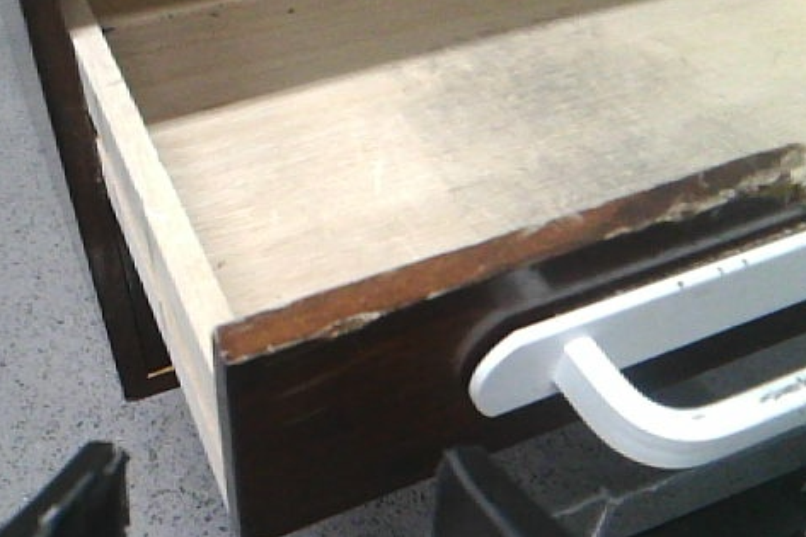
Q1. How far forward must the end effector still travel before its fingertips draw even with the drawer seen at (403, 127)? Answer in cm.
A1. 21.6 cm

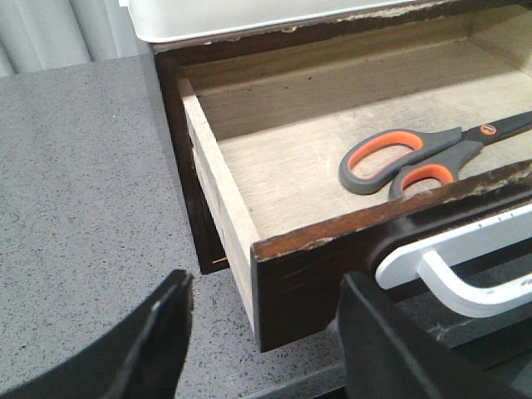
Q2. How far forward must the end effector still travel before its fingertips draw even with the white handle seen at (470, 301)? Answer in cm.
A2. 4.2 cm

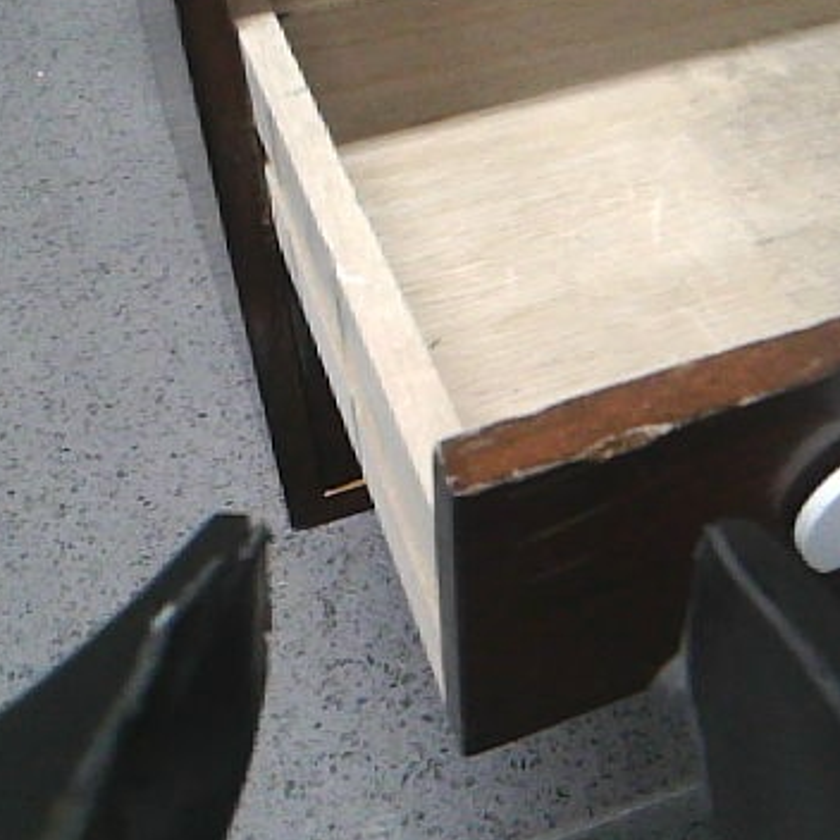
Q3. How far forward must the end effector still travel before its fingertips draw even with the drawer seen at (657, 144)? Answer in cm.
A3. 21.2 cm

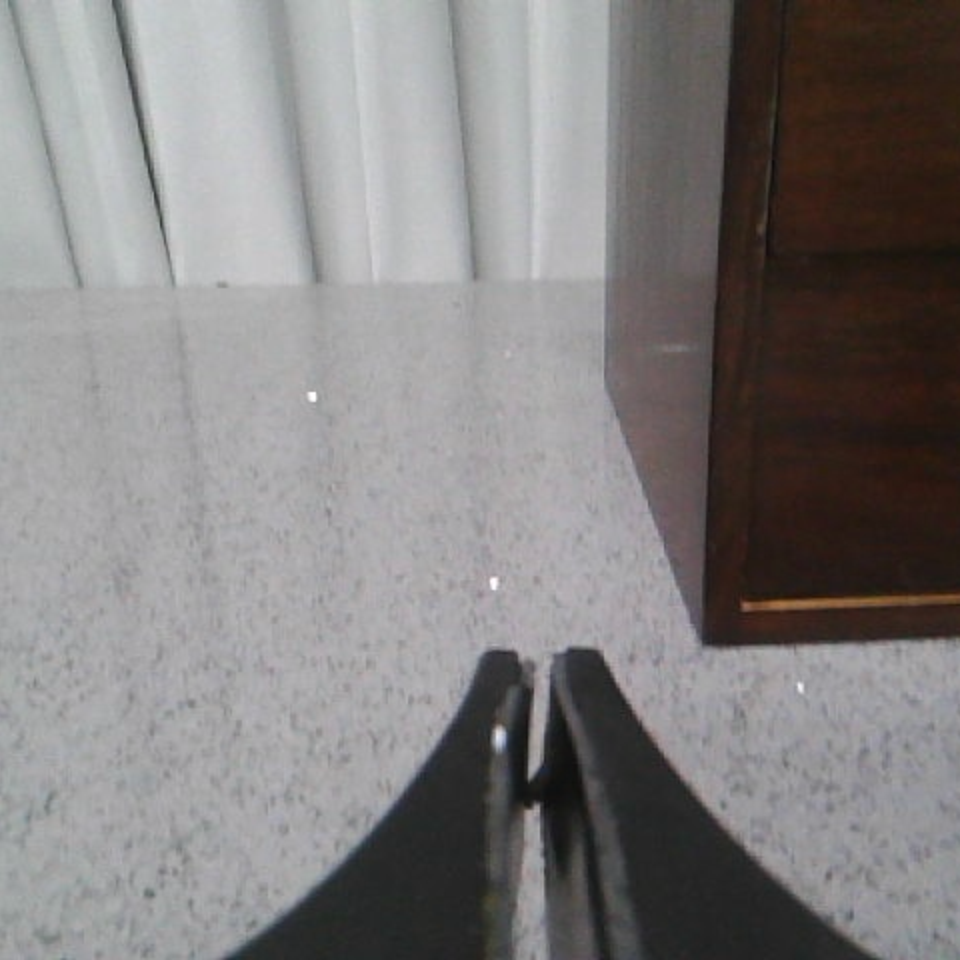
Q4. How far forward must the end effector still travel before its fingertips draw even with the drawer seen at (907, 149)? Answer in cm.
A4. 15.9 cm

